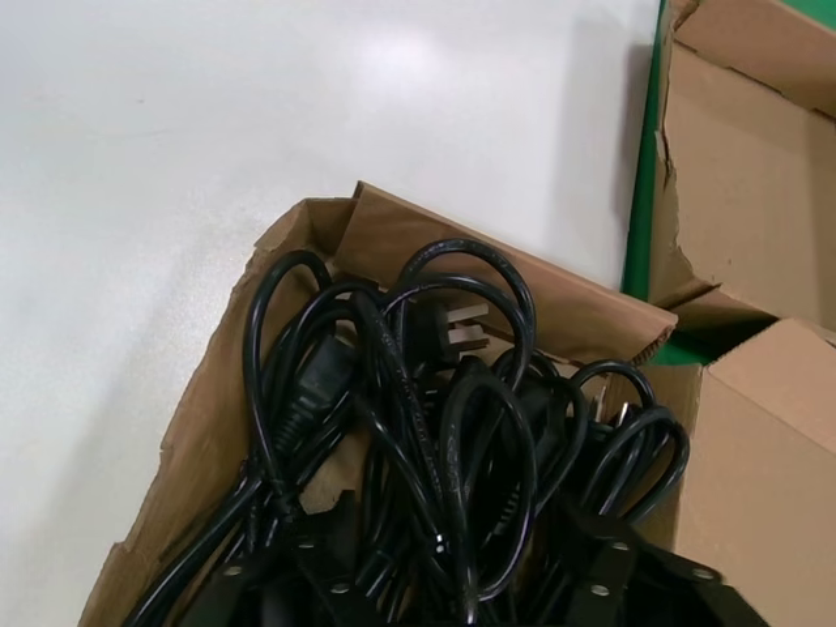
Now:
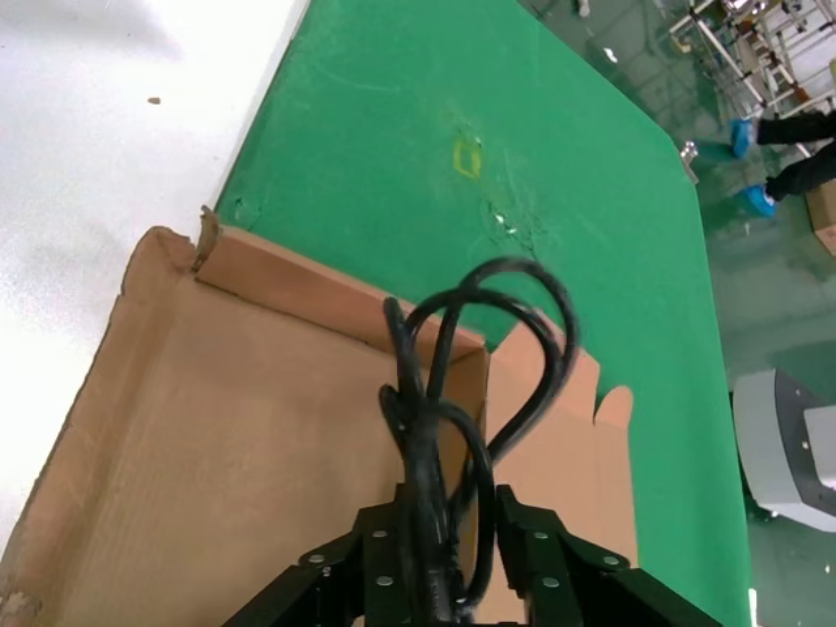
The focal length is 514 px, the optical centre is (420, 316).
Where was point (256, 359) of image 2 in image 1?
[714, 96]
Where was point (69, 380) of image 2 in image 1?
[612, 99]
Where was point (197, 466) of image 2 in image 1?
[696, 156]
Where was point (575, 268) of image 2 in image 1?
out of view
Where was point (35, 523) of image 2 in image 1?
[662, 136]
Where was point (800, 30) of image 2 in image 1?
out of view
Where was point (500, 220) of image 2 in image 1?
out of view
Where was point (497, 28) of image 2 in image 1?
out of view
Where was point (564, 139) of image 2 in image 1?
out of view
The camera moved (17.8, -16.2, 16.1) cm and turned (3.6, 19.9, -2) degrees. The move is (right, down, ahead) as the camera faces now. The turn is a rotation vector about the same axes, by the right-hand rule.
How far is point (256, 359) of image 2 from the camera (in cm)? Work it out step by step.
In image 1: (714, 96)
Lens distortion: small
With the camera's turn undone = (714, 96) rotated by (-3.6, -19.9, 2) degrees = (511, 163)
Shift in x = 511 − 256 = 255 px
Pixels from centre = 511 − 420 = 91 px
Depth = (focal length × move right − pixels from centre × move ahead) ÷ shift = (514 × 17.8 − 91 × 16.1) ÷ 255 = (9149.2 − 1465.1) ÷ 255 = 7684.1 ÷ 255 = 30.1 cm
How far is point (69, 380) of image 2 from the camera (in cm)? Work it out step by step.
In image 1: (612, 99)
Lens distortion: small
With the camera's turn undone = (612, 99) rotated by (-3.6, -19.9, 2) degrees = (429, 152)
Shift in x = 429 − 69 = 360 px
Pixels from centre = 429 − 420 = 9 px
Depth = (focal length × move right − pixels from centre × move ahead) ÷ shift = (514 × 17.8 − 9 × 16.1) ÷ 360 = (9149.2 − 144.9) ÷ 360 = 9004.3 ÷ 360 = 25.0 cm
